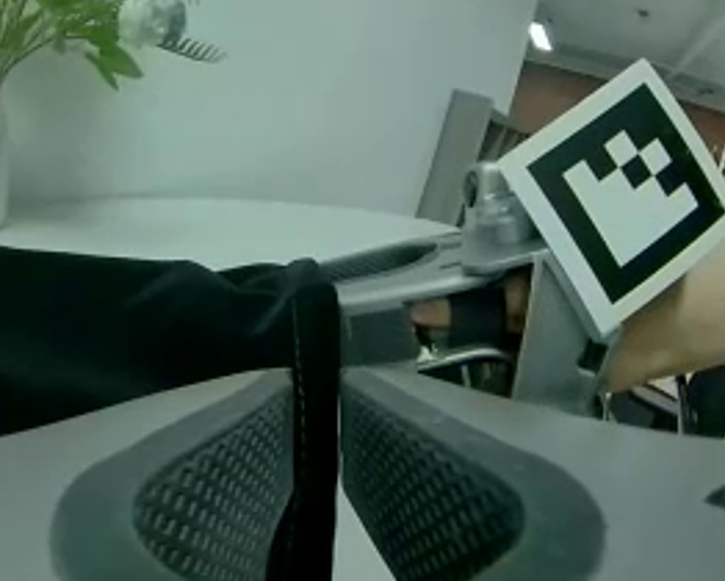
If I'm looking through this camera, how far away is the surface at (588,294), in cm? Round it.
In camera coordinates, the surface at (588,294) has a depth of 12cm.
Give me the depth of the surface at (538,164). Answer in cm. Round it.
Seen from the camera, the surface at (538,164) lies at a depth of 12cm.
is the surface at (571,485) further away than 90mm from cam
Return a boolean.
False
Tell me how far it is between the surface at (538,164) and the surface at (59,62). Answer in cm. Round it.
Going straight from the surface at (538,164) to the surface at (59,62) covers 43cm.
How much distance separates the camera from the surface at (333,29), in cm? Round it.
Relative to the camera, the surface at (333,29) sits at a depth of 63cm.
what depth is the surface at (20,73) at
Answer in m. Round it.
From the viewpoint of this photo, the surface at (20,73) is 0.28m away.
